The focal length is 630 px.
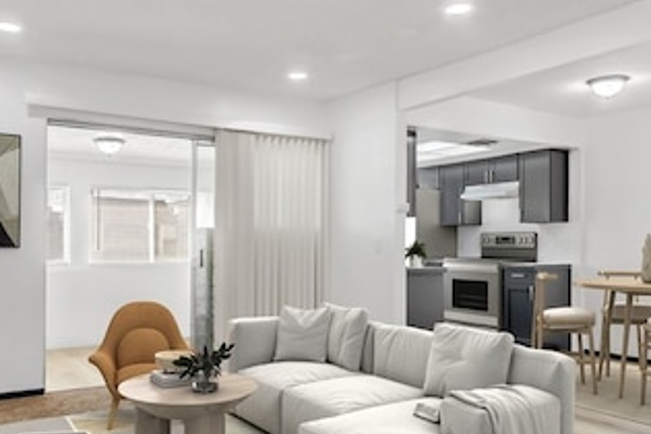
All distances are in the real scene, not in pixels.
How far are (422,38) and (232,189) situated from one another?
2243 mm

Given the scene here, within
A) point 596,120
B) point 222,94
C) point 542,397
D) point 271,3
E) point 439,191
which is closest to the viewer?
point 542,397

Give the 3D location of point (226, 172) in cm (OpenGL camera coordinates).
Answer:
(-93, 41, -582)

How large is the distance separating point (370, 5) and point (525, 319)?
167 inches

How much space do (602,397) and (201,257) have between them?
361 cm

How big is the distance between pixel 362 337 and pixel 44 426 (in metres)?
2.18

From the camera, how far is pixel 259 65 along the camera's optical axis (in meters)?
5.15

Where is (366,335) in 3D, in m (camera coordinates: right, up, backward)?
(0.27, -0.81, -4.27)

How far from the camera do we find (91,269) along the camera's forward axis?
7.31 m

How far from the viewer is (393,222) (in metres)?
5.71

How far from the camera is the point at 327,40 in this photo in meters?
4.59

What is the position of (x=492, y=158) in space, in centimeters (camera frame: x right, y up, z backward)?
(201, 70, -782)

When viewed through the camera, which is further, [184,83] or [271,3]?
[184,83]

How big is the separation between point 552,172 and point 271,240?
3.27 m

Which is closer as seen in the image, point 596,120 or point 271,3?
point 271,3

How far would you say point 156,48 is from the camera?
464cm

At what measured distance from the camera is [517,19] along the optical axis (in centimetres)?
420

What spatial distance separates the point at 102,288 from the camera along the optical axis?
7.38 meters

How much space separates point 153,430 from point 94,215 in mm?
4687

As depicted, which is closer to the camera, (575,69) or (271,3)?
(271,3)

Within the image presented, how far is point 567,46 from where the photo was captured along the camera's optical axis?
4.33m

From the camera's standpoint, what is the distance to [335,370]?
4068 millimetres

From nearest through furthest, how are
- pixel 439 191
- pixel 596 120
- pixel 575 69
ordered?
pixel 575 69, pixel 596 120, pixel 439 191
